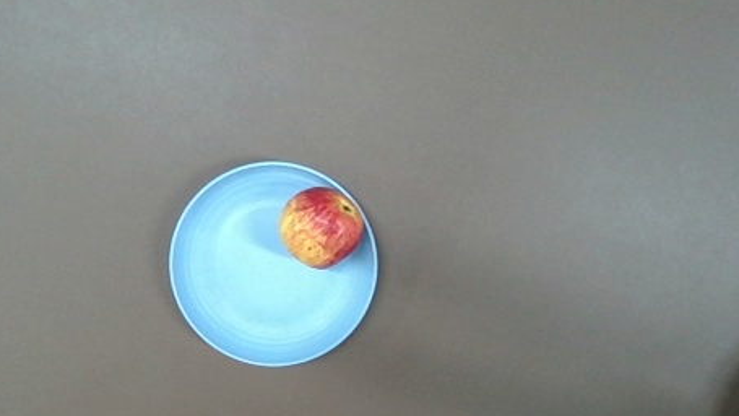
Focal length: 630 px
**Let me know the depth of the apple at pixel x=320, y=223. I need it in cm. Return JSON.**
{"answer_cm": 54.5}

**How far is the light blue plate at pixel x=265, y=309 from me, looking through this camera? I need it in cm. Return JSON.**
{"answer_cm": 63.1}

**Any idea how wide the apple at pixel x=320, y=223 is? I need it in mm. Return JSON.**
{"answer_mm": 70}

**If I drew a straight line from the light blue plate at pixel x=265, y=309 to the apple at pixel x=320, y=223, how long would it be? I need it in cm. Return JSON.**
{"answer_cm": 12.8}

